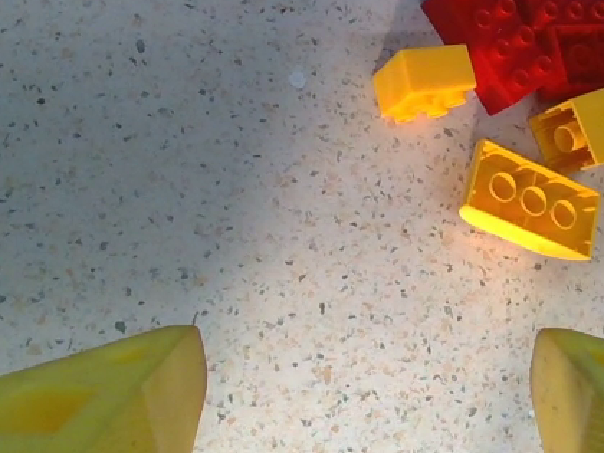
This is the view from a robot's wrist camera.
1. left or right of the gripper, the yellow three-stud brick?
right
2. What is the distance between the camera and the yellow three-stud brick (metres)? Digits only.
0.241
